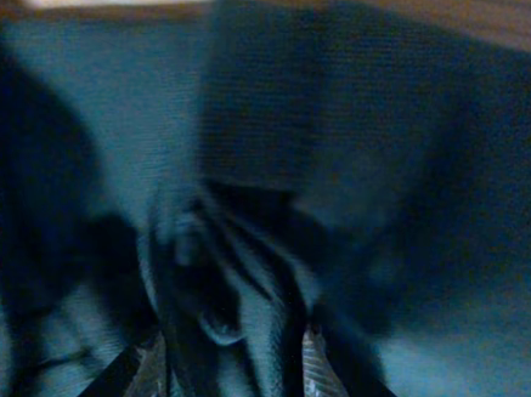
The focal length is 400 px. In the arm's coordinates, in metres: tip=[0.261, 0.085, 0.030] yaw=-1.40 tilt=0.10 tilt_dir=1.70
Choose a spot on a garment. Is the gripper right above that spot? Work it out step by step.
Garment: at (383, 153)
Where the gripper would land: (237, 315)
Error right in the picture ~ 0.037 m
Error up in the picture ~ 0.042 m
Picture right, in the arm's axes = (cos(yaw), sin(yaw)) = (cos(-1.40), sin(-1.40)) = (0.170, -0.985)
Picture up, in the arm's axes = (-sin(yaw), cos(yaw)) = (0.985, 0.170)
Move = error right * picture right + error up * picture up = 0.037 * (0.170, -0.985) + 0.042 * (0.985, 0.170) = (0.048, -0.029) m
Target = tip + move = (0.261, 0.085) + (0.048, -0.029) = (0.309, 0.056) m
Distance to move = sqrt(0.048**2 + (-0.029)**2) = 0.056 m
Lined up (within 0.02 m)? 0.056 >= 0.02, so no
